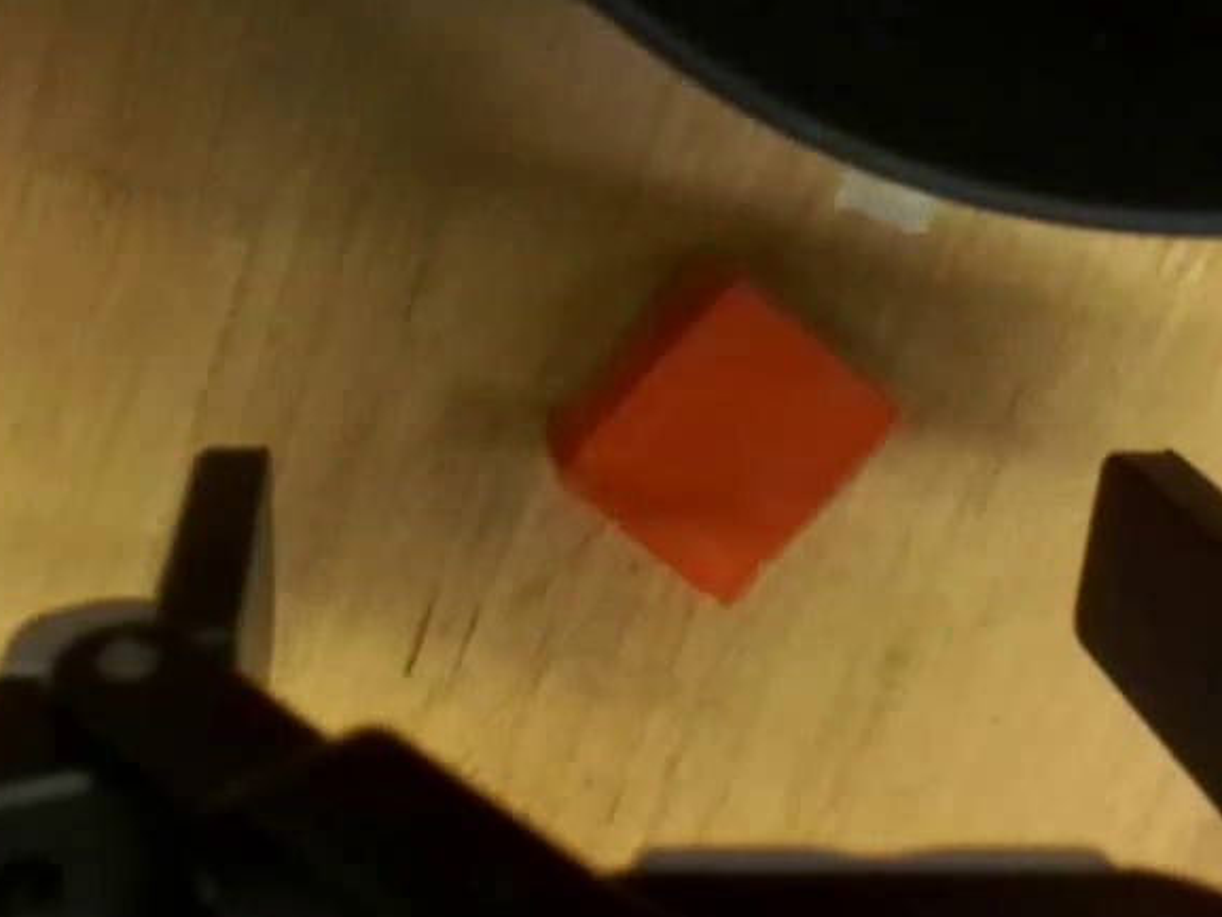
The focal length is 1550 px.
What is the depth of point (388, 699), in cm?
21.3
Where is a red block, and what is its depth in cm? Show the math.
Position in the image: (727, 450)
Endpoints: (625, 534), (808, 326)
Apparent size = √((808 - 625)² + (534 - 326)²) = 277 px
Physical size ≈ 3.3 cm
Distance from the camera = focal length · physical size / apparent size = 1550 · 3.3 / 277 = 18.5 cm
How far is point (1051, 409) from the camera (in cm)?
20.4
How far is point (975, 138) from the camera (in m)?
0.133
